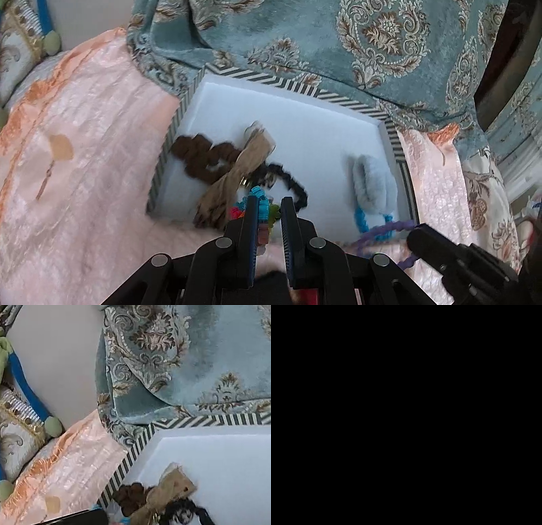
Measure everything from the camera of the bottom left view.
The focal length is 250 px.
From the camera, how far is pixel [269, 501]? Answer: 22 centimeters.
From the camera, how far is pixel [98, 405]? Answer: 55 centimeters.
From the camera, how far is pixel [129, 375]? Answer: 50 centimeters.
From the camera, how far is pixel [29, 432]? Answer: 82 centimeters.
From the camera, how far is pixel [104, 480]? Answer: 41 centimeters.
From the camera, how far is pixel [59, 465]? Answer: 54 centimeters.
